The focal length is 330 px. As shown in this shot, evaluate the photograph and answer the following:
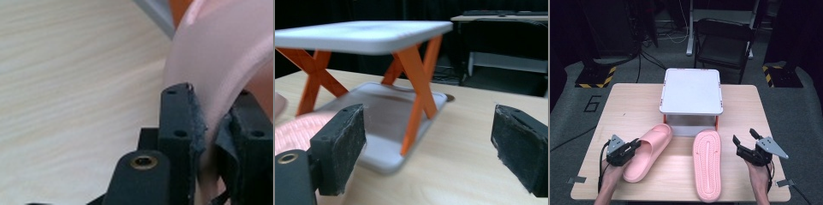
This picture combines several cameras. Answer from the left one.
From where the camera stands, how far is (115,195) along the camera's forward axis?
2.48 inches

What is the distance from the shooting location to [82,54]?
0.26 metres

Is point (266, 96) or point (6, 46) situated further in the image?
point (6, 46)

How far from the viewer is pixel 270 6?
104 millimetres

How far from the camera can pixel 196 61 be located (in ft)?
0.42

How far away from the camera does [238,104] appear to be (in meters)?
0.09

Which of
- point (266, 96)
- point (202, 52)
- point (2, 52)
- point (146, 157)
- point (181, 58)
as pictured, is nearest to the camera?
point (146, 157)

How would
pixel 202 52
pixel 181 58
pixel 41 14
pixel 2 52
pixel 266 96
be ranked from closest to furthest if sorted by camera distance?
pixel 202 52
pixel 181 58
pixel 266 96
pixel 2 52
pixel 41 14

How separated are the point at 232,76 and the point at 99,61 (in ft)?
0.58

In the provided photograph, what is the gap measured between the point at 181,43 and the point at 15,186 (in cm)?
11.2

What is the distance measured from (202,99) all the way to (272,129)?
0.089 feet

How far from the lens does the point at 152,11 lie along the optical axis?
29.2 centimetres

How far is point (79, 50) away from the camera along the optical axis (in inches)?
10.41

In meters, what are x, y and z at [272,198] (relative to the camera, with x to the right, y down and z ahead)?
(0.032, 0.022, 0.074)

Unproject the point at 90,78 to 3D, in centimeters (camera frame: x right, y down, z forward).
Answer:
(-3.2, -1.7, 24.0)

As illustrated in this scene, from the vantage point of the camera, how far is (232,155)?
78 mm

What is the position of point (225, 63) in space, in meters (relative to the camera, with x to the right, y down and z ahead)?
(0.026, -0.012, 0.095)

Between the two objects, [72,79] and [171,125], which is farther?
[72,79]

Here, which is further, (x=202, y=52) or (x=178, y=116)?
(x=202, y=52)

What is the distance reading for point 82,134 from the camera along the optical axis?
20.2cm

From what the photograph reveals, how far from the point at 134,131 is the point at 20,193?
6.9cm

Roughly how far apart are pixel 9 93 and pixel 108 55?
0.07 m

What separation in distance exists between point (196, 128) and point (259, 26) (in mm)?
37
